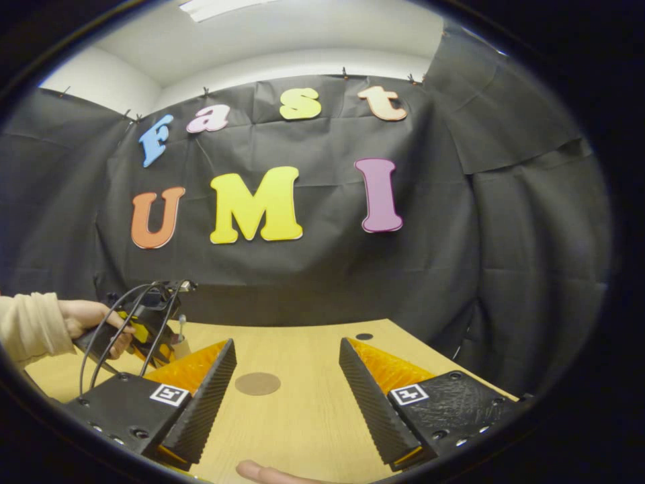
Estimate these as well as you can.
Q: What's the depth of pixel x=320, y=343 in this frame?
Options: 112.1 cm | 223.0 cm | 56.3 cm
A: 56.3 cm
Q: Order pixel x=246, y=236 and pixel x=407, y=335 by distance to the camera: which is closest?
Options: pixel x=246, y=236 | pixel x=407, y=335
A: pixel x=407, y=335
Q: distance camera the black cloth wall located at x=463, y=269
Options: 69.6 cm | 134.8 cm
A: 69.6 cm
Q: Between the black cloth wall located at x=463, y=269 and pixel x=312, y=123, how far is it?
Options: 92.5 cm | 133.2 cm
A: 92.5 cm
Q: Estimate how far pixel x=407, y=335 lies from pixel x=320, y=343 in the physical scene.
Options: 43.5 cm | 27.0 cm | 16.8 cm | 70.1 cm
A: 27.0 cm
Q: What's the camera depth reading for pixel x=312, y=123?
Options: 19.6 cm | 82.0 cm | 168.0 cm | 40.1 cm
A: 82.0 cm
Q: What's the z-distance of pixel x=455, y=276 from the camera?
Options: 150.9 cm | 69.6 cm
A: 69.6 cm
